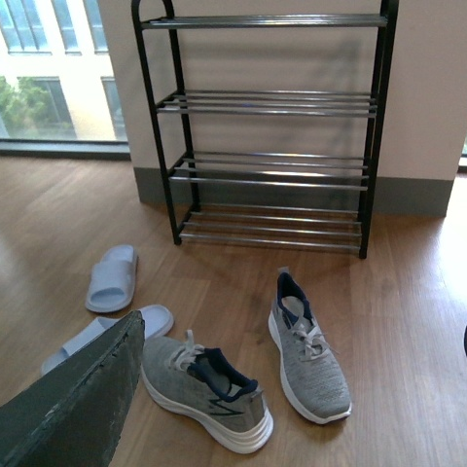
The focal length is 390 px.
What is the maximum extent of the grey sneaker at <315, 388>? Roughly is fine. Spell it out.
twenty-two centimetres
depth of the grey sneaker at <315, 388>
Roughly is fine. Spell it out.
sixty centimetres
Quick one: is the slipper at <112, 284> under 20 centimetres wide? True or false?
true
